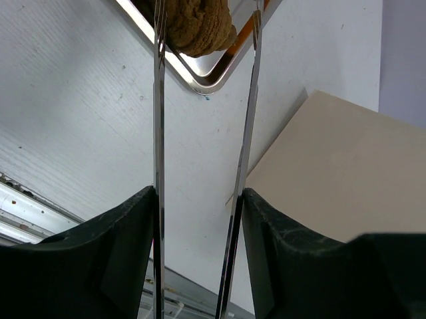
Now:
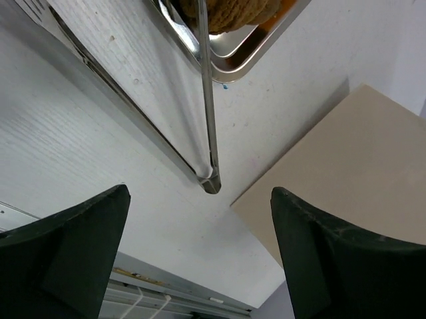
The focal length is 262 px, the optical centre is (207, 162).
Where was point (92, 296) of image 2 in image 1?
on the gripper
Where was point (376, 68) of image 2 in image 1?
[326, 79]
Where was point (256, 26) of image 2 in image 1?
[225, 50]
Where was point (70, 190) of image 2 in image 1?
[96, 189]
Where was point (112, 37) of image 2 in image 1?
[123, 66]
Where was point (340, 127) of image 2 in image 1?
[305, 125]
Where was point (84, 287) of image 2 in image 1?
on the gripper
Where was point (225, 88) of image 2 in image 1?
[207, 99]
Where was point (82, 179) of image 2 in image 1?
[105, 179]
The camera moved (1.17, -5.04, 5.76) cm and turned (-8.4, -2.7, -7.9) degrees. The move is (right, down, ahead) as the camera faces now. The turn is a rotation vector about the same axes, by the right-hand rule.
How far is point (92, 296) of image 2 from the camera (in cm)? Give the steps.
Same point in image 1: it moves with the camera, so can't triangulate
Estimated depth: about 10.4 cm
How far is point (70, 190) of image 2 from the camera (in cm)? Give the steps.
Same point in image 1: (96, 189)
Lens distortion: small
Corrected for the turn = (96, 189) rotated by (8.4, 2.7, 7.9) degrees = (110, 136)
Shift in y = 136 - 190 = -54 px
Pixels from centre = 136 - 162 = -26 px
Depth = (focal length * move down - pixels from centre * move ahead) / shift = (262 * (-5.04) - (-26) * 5.76) / (-54) = (-1320.48 - (-149.76)) / (-54) = -1170.72 / (-54) = 21.7 cm
